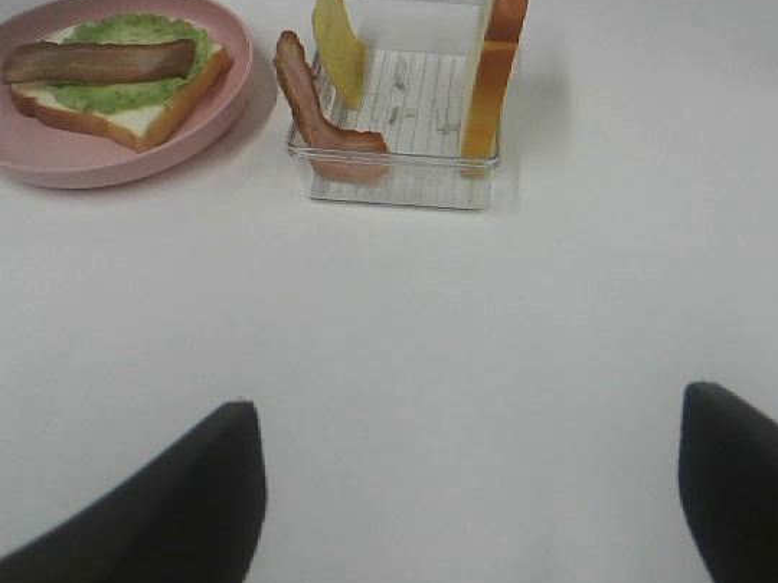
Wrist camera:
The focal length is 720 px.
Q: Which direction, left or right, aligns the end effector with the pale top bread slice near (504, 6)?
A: right
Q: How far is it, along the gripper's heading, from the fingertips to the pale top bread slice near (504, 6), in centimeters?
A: 33.0
